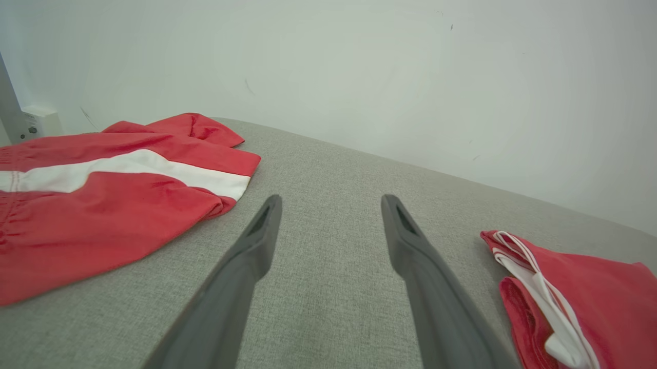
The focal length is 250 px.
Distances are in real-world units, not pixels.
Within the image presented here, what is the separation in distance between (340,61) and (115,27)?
507mm

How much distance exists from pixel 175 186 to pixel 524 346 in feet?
0.942

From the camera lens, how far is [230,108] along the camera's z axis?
1.925 ft

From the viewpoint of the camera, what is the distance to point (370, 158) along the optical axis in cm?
40.3

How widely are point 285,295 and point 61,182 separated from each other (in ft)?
0.633

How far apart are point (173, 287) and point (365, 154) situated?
1.045ft

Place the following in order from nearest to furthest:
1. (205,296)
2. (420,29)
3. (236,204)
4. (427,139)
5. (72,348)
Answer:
(205,296) → (72,348) → (236,204) → (420,29) → (427,139)

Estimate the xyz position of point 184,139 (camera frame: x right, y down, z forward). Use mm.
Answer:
(-146, -38, 254)

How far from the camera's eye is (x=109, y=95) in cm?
60.3

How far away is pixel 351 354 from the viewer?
0.149 m

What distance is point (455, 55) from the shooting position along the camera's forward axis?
0.493 meters

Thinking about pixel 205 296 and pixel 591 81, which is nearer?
pixel 205 296

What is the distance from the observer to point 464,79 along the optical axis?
0.510 meters

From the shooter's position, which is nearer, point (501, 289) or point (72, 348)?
point (72, 348)

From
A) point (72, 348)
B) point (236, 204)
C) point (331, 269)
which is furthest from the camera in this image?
point (236, 204)

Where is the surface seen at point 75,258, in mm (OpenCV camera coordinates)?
(-161, 53, 152)

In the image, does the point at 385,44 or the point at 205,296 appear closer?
the point at 205,296

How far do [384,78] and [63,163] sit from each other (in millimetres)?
512

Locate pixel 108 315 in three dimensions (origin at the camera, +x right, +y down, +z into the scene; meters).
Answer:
(-0.128, 0.082, 0.140)

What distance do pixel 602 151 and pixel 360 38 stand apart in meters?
0.608

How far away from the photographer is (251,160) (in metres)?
0.275

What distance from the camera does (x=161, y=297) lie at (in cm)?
15.5

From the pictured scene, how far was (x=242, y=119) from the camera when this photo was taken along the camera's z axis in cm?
59.4
